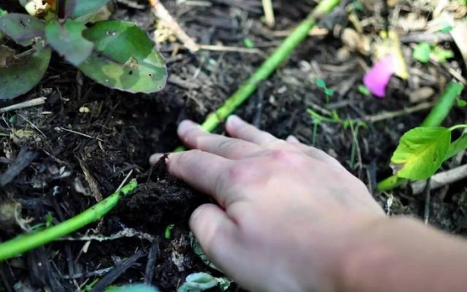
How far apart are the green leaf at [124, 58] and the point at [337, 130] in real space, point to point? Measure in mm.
Estimated: 215 mm.
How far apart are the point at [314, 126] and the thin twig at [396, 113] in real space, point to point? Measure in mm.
Estimated: 87 mm.
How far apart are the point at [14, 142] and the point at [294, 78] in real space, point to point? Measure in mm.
Estimated: 284 mm.
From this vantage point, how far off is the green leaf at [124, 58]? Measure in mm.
It's 628 mm away.
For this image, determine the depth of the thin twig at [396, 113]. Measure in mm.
About 752 mm from the camera.
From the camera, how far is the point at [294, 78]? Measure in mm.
The camera is 765 mm from the point at [294, 78].
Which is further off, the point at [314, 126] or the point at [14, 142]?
My answer is the point at [314, 126].
